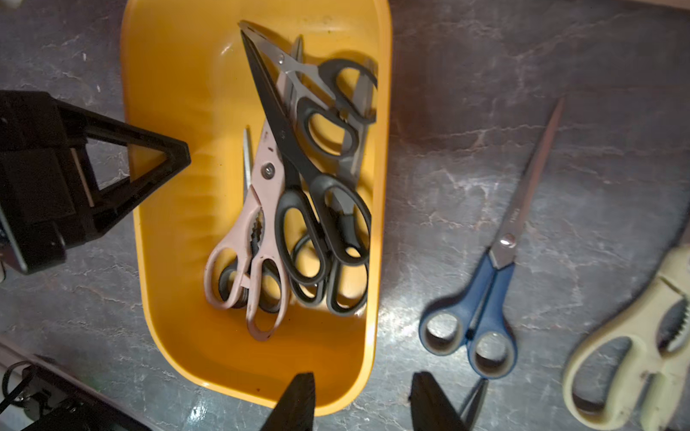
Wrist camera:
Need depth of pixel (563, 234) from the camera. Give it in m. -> Pixel (563, 234) is at a depth of 0.176 meters.
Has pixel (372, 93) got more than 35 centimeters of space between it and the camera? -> no
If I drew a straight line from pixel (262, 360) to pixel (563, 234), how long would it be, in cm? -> The 3D distance between pixel (262, 360) and pixel (563, 234) comes to 21.3 centimeters.
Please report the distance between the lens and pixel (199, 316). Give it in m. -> Pixel (199, 316) has a depth from the camera of 0.225 meters.
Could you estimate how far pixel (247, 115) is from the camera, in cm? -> From the viewpoint of this photo, pixel (247, 115) is 23.0 centimeters away.
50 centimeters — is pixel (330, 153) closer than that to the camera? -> yes
